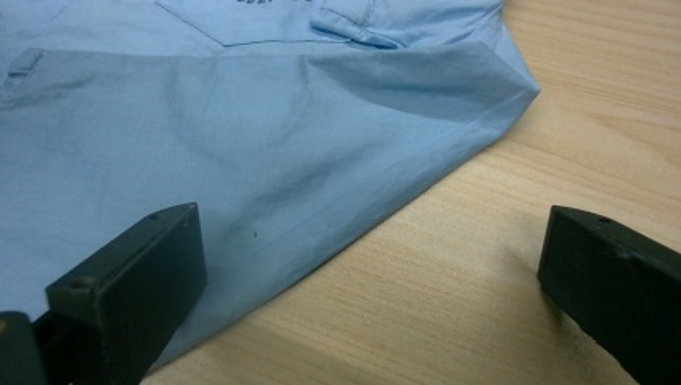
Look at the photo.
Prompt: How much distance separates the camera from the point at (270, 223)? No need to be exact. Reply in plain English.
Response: In this image, the depth of the point at (270, 223) is roughly 4 in.

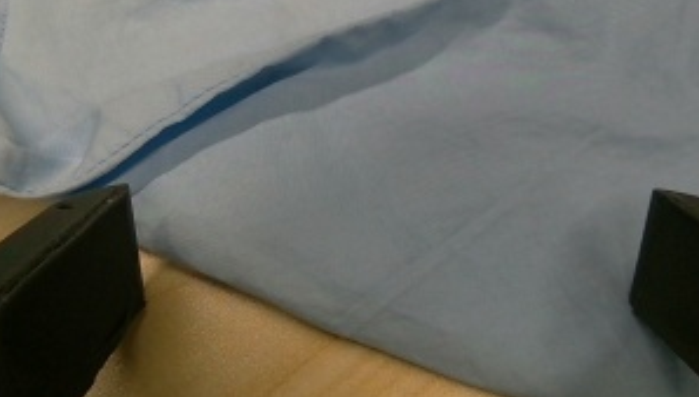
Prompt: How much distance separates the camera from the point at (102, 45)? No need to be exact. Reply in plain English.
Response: In this image, the depth of the point at (102, 45) is roughly 4 in.

